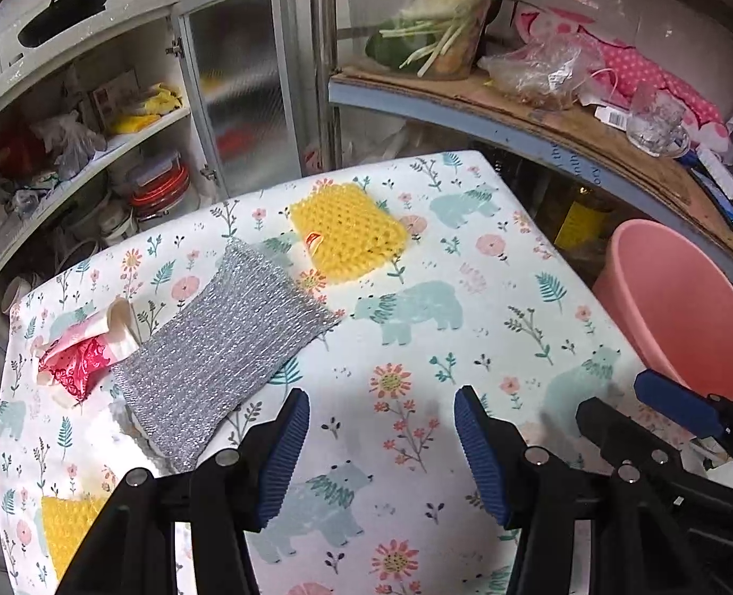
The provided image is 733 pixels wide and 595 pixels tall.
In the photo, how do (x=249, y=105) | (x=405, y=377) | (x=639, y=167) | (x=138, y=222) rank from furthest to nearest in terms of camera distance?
(x=138, y=222) > (x=249, y=105) > (x=639, y=167) > (x=405, y=377)

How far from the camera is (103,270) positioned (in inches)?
8.43

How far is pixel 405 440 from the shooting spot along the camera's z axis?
0.147 meters

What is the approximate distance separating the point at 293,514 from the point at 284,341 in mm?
91

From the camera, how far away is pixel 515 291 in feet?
0.656

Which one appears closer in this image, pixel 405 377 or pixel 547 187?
pixel 405 377

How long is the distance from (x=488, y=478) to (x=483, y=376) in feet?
0.316

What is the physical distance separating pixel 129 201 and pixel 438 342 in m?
1.041

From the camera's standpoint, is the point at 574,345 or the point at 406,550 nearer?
the point at 406,550

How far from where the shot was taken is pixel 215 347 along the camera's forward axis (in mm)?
171

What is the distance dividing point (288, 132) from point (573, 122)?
0.492 m

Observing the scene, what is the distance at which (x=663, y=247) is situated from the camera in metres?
0.241

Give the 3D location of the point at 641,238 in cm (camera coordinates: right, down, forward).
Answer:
(27.8, -6.4, 24.2)

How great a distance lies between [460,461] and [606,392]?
0.102 m

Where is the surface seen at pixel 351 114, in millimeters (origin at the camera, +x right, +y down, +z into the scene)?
(-31, -324, 515)

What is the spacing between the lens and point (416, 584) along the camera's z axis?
0.333 ft

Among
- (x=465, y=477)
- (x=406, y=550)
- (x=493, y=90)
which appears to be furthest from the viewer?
(x=493, y=90)

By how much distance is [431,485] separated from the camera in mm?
132

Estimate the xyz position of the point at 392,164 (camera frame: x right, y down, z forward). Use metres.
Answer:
(0.021, -0.118, 0.272)

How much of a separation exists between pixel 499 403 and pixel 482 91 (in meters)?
0.413

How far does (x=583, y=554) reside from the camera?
96mm

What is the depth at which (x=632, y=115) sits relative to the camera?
0.924 feet

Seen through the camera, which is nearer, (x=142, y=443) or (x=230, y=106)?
(x=142, y=443)
